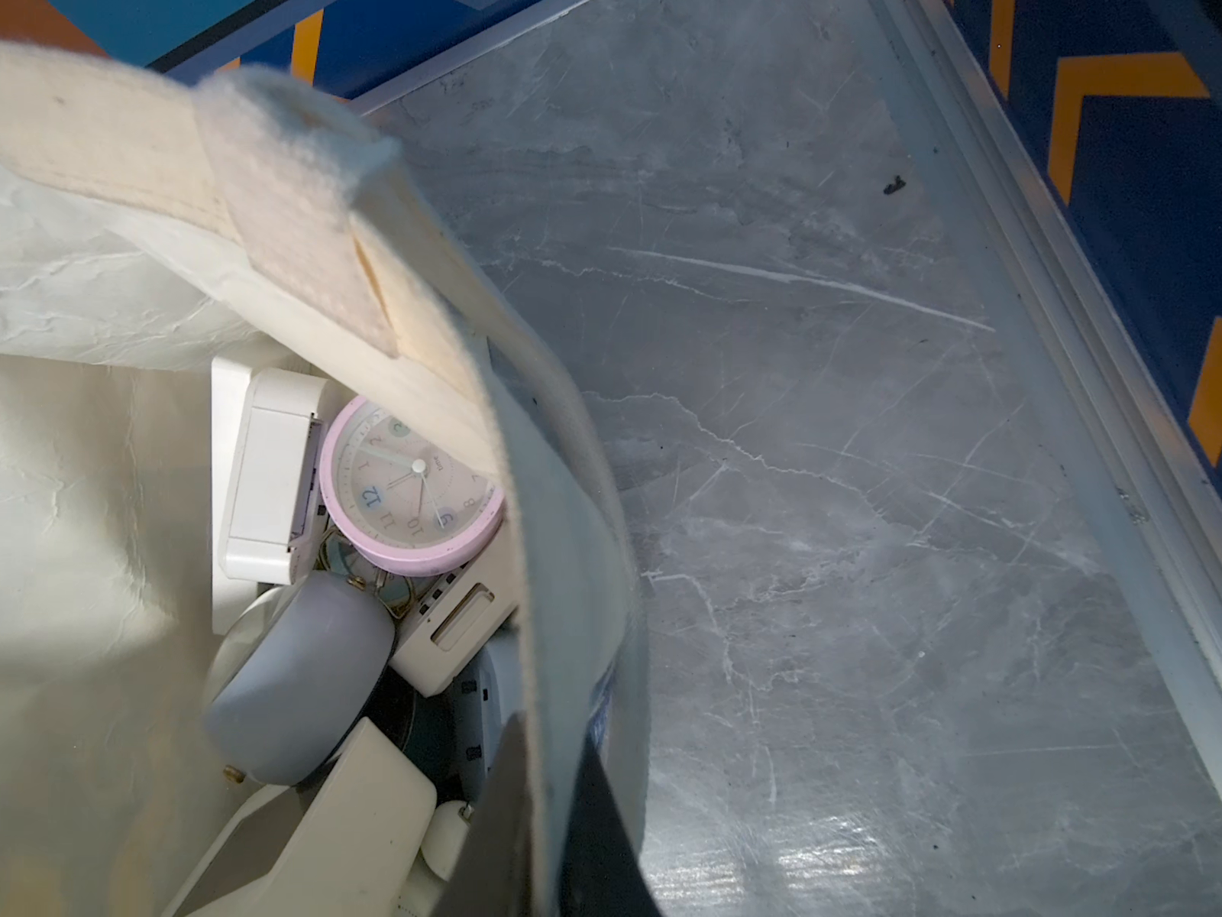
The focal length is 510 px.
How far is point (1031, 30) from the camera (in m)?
0.32
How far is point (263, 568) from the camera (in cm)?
22.8
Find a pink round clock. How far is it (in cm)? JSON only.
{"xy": [416, 510], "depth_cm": 24.1}
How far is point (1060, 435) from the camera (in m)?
0.28
